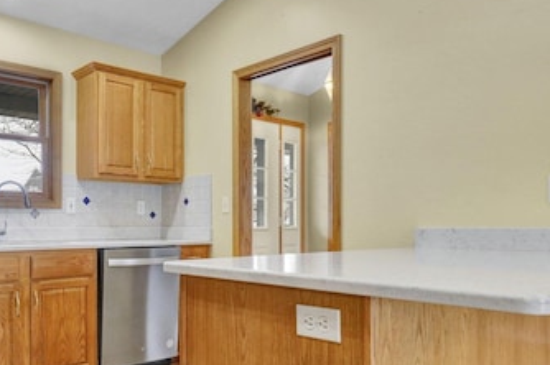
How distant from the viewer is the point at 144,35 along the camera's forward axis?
3.96 m

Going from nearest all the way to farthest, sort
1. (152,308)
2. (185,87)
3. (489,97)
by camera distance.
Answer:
1. (489,97)
2. (152,308)
3. (185,87)

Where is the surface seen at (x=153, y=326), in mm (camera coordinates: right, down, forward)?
(-814, 967, 3289)

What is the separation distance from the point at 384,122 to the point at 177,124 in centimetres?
176

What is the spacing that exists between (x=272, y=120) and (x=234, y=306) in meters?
4.70

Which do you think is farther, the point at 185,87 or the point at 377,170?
the point at 185,87

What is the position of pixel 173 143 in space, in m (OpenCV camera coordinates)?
(-0.81, -0.30, 3.98)

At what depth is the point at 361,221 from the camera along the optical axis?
2.92 m

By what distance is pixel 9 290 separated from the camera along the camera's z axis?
2.62 metres

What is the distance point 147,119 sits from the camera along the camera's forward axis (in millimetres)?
3780

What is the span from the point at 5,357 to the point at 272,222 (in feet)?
11.6

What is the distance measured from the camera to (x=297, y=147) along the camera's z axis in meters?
6.24

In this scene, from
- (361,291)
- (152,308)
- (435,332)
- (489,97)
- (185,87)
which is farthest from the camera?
(185,87)

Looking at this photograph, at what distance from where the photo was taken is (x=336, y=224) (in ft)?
9.86

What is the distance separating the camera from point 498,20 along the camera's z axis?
250 centimetres

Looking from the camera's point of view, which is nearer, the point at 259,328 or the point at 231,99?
the point at 259,328

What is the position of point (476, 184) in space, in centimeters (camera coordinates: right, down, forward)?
(90, 2, 252)

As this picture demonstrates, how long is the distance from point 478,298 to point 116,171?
3063 mm

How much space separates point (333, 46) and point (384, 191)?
91 cm

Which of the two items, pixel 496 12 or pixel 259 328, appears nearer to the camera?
pixel 259 328

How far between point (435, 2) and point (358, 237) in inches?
48.7

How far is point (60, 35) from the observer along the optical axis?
358 cm

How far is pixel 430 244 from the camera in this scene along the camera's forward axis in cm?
259
